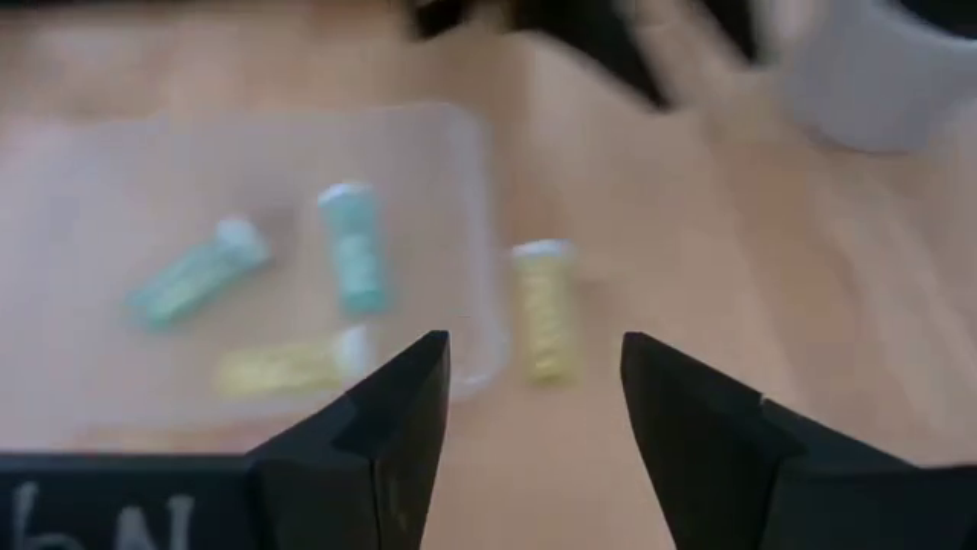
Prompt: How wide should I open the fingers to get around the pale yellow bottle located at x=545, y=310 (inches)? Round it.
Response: around 1 inch

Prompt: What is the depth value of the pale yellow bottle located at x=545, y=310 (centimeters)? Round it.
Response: around 25 centimeters

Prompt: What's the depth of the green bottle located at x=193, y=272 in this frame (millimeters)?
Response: around 251 millimeters

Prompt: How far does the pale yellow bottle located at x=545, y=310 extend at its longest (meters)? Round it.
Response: around 0.08 meters

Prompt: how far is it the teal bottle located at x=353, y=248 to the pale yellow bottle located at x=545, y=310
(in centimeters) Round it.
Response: around 11 centimeters

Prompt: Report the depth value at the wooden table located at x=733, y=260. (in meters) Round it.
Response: around 0.26 meters

